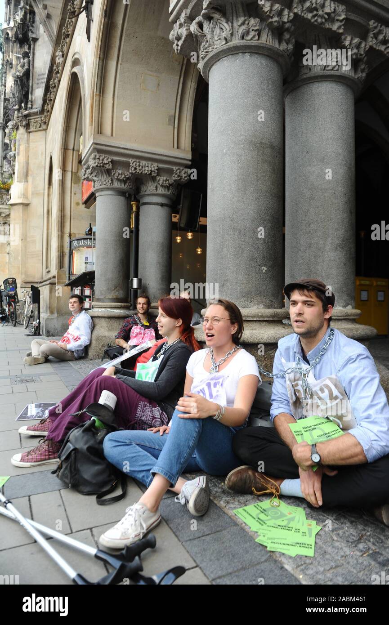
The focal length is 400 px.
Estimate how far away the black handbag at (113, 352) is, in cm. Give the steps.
Edge pixels: (101, 360), (123, 348)
Real span ≈ 39.5 cm
Span in pixels = √((123 - 101)² + (360 - 348)²) = 25 px
Depth = focal length × real span / span in pixels = 400 × 39.5 / 25 = 632.0 cm
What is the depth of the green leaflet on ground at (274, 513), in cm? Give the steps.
Edge pixels: (240, 519), (303, 509)
Real span ≈ 35.2 cm
Span in pixels = √((303 - 240)² + (519 - 509)²) = 64 px
Depth = focal length × real span / span in pixels = 400 × 35.2 / 64 = 220.0 cm
